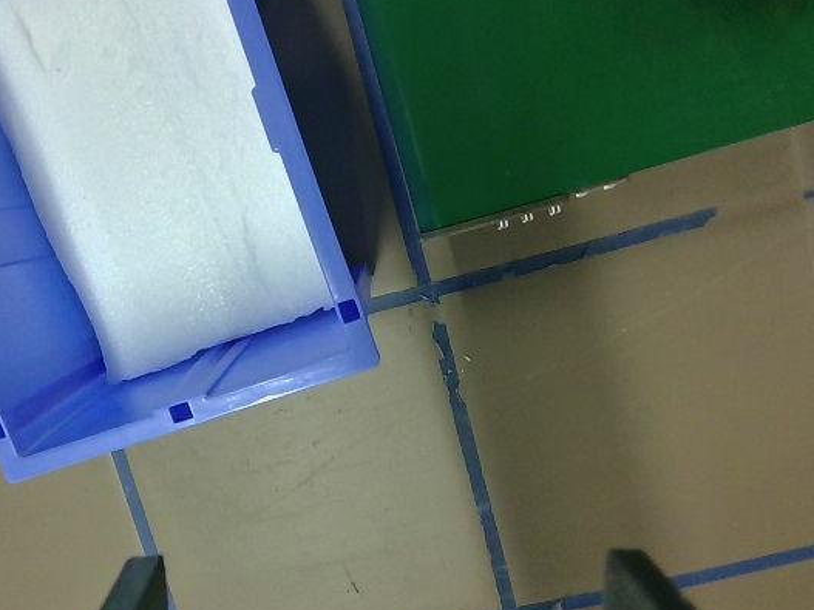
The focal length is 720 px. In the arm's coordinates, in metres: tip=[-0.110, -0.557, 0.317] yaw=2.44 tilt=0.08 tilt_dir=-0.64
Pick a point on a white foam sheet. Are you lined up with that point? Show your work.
White foam sheet: pixel (105, 44)
Where the gripper would land: (386, 342)
Error right in the picture ≈ -0.164 m
Error up in the picture ≈ 0.189 m
Picture right, in the arm's axes = (cos(yaw), sin(yaw)) = (cos(2.44), sin(2.44)) = (-0.764, 0.645)
Picture up, in the arm's axes = (-sin(yaw), cos(yaw)) = (-0.645, -0.764)
Move = error right * picture right + error up * picture up = -0.164 * (-0.764, 0.645) + 0.189 * (-0.645, -0.764) = (0.003, -0.250) m
New position = tip + move = (-0.110, -0.557) + (0.003, -0.250) = (-0.107, -0.807) m
Distance to move = sqrt(0.003^2 + (-0.250)^2) = 0.250 m
Lined up (within 0.02 m)? 0.250 >= 0.02, so no
